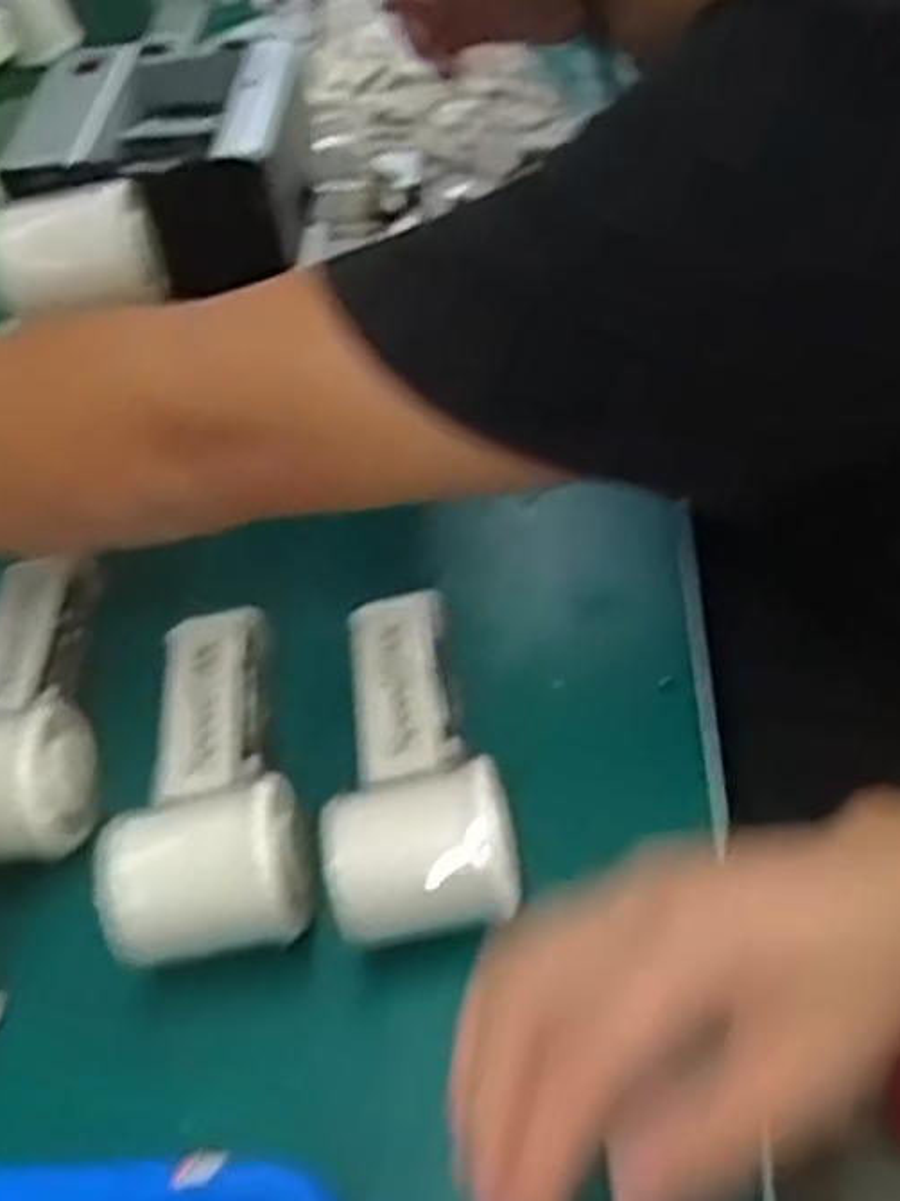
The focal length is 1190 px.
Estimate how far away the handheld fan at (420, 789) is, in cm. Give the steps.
Endpoints: (365, 603), (439, 935)
Real size ≈ 13.3 cm
Size in pixels = sqrt((439 - 365)^2 + (935 - 603)^2) = 340 px
Depth = focal length * real size / size in pixels = 1190 * 13.3 / 340 = 46.5 cm
